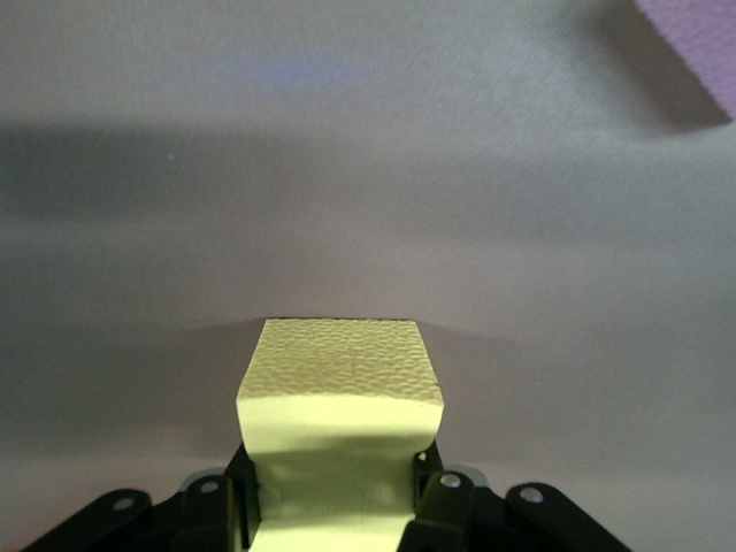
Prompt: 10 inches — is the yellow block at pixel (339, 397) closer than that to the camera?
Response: Yes.

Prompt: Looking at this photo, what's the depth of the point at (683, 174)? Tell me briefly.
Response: 6.5 inches, roughly.

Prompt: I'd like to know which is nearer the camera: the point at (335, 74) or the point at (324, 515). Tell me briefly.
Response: Pretty sure it's the point at (324, 515).

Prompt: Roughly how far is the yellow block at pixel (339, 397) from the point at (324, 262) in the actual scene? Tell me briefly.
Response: That's roughly 2.7 inches.

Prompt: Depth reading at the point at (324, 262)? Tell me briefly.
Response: Around 6.8 inches.

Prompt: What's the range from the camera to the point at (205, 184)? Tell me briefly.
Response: I'd say 6.3 inches.

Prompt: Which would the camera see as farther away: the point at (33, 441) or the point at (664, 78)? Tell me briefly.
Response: The more distant is the point at (33, 441).

